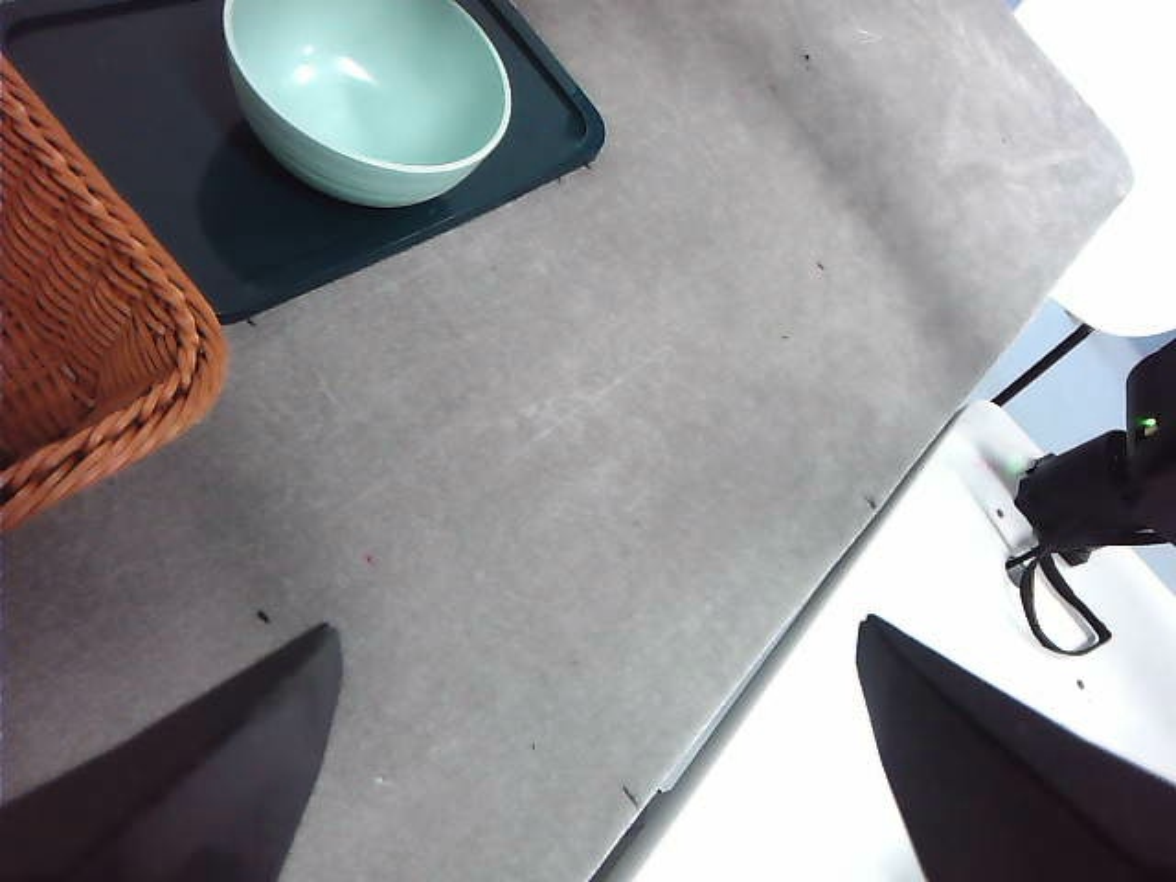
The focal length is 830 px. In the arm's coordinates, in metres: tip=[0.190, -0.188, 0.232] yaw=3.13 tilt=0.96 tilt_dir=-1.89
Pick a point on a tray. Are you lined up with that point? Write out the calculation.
Tray: pixel (133, 72)
Spot straight below the gripper: (363, 816)
Gap right in the image ≈ -0.145 m
Gap up in the image ≈ 0.288 m
Image right, in the arm's axes = (cos(yaw), sin(yaw)) = (cos(3.13), sin(3.13)) = (-1.000, 0.012)
Image up, in the arm's axes = (-sin(yaw), cos(yaw)) = (-0.012, -1.000)
Move = gap right × image right + gap up × image up = -0.145 × (-1.000, 0.012) + 0.288 × (-0.012, -1.000) = (0.142, -0.290) m
Goal = tip + move = (0.190, -0.188) + (0.142, -0.290) = (0.332, -0.478) m
Length of the move = √(0.142² + (-0.290)²) = 0.323 m
Lined up (within 0.02 m)? 0.323 ≥ 0.02, so no
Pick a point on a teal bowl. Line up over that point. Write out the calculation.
Teal bowl: pixel (377, 100)
Spot straight below the gripper: (363, 816)
Gap right in the image ≈ -0.044 m
Gap up in the image ≈ 0.320 m
Image right, in the arm's axes = (cos(yaw), sin(yaw)) = (cos(3.13), sin(3.13)) = (-1.000, 0.012)
Image up, in the arm's axes = (-sin(yaw), cos(yaw)) = (-0.012, -1.000)
Move = gap right × image right + gap up × image up = -0.044 × (-1.000, 0.012) + 0.320 × (-0.012, -1.000) = (0.040, -0.321) m
Goal = tip + move = (0.190, -0.188) + (0.040, -0.321) = (0.230, -0.509) m
Length of the move = √(0.040² + (-0.321)²) = 0.323 m
Lined up before moving (within 0.02 m)? 0.323 ≥ 0.02, so no
